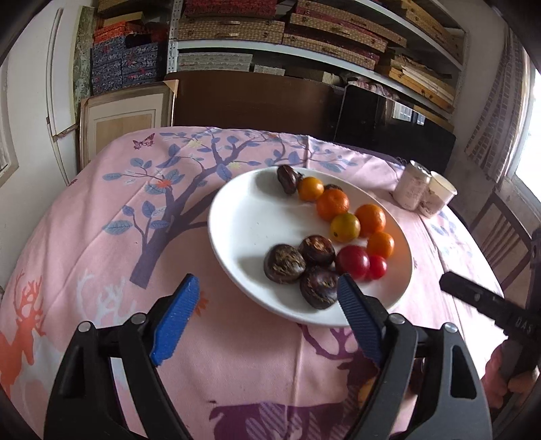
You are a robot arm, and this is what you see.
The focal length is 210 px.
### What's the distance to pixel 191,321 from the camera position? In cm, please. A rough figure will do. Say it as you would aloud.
Sixteen centimetres

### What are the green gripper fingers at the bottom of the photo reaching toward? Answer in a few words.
The gripper fingers are blue and black.

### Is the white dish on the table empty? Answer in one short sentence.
No, it has several round, colourful items in it.

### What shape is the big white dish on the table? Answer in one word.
Oval

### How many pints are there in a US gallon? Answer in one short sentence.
There are 8 pints in a US gallon.

